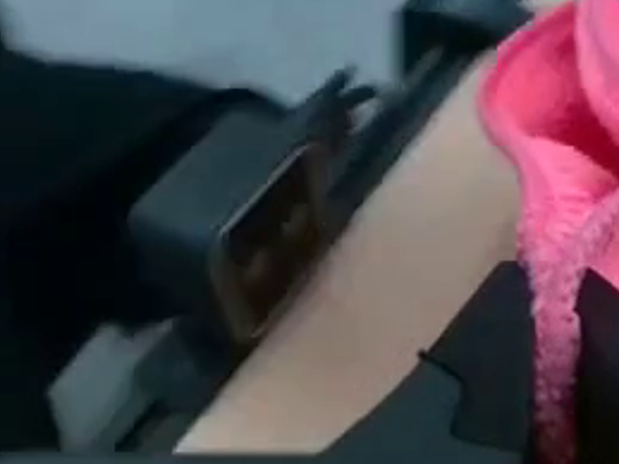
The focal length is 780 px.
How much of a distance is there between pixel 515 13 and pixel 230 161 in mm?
162

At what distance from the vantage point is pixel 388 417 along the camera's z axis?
2.55 inches

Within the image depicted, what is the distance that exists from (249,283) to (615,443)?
14.1cm

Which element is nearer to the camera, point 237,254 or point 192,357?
point 237,254

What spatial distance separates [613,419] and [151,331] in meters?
0.173

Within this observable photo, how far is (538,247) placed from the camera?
0.099 metres

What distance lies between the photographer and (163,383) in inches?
8.60

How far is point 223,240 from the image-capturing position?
18.9 centimetres

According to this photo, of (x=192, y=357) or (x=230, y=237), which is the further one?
(x=192, y=357)

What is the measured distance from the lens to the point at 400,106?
281mm

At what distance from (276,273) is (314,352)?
0.026m

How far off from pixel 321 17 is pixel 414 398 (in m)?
0.283

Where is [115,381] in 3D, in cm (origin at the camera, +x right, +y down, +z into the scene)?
(-5.0, 3.9, 22.4)

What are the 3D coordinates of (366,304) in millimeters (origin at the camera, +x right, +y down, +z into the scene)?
(17, 21, 230)

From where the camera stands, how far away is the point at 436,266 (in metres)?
0.236

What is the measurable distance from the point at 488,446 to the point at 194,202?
140 mm

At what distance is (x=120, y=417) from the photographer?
0.216 m

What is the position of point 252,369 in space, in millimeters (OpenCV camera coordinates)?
(-14, 37, 221)

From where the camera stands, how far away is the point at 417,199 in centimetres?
25.3

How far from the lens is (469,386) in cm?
6.9
